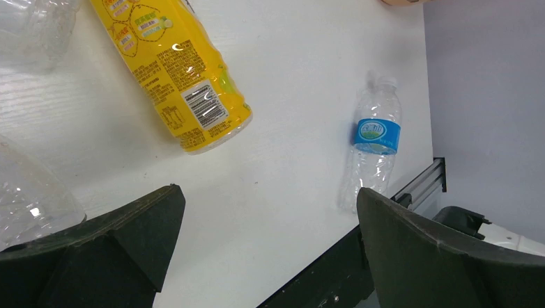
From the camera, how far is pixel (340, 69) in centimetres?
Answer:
Roughly 45 cm
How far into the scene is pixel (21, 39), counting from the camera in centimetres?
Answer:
Roughly 20 cm
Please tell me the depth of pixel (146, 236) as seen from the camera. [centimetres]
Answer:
Roughly 11 cm
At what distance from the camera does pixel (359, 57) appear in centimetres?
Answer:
Roughly 48 cm
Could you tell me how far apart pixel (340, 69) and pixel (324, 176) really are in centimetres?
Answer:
Roughly 16 cm
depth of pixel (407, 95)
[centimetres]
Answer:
Roughly 60 cm
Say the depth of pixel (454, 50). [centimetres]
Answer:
Roughly 67 cm
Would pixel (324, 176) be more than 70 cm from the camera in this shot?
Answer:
No
